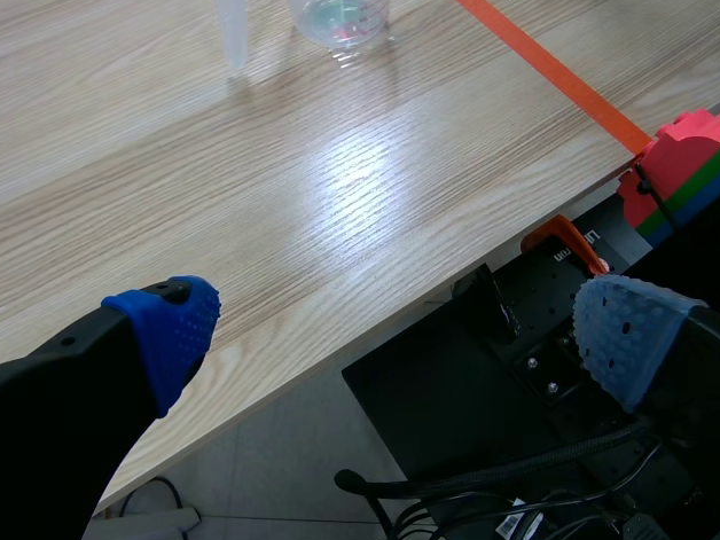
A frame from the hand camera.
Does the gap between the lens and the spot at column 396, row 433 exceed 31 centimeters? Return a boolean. True
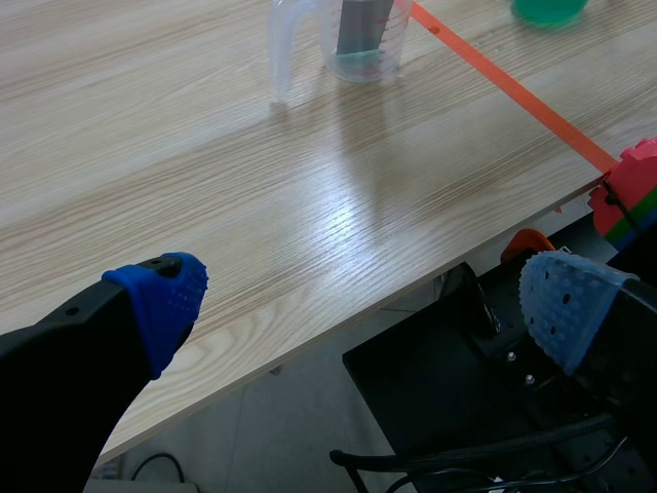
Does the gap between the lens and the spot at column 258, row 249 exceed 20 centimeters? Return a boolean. True
